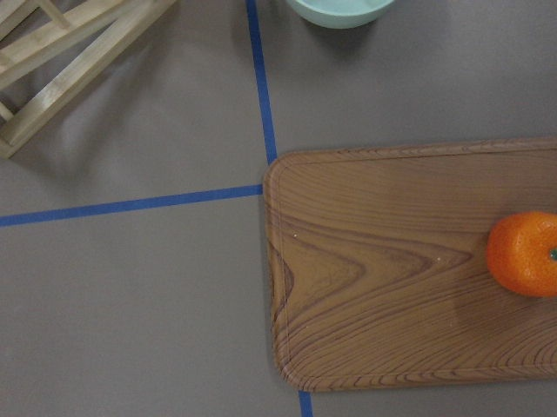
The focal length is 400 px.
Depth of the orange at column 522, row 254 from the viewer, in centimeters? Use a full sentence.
The orange at column 522, row 254 sits 32.3 cm from the camera.
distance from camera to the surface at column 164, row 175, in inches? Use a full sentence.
The distance from the camera to the surface at column 164, row 175 is 14.8 in.
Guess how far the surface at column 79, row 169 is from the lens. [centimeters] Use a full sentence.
In this image, the depth of the surface at column 79, row 169 is roughly 37.8 cm.
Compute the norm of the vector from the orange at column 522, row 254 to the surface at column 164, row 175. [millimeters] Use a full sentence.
distance from the orange at column 522, row 254 to the surface at column 164, row 175 is roughly 313 mm
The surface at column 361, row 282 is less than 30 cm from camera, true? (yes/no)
No
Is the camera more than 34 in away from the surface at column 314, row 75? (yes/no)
No
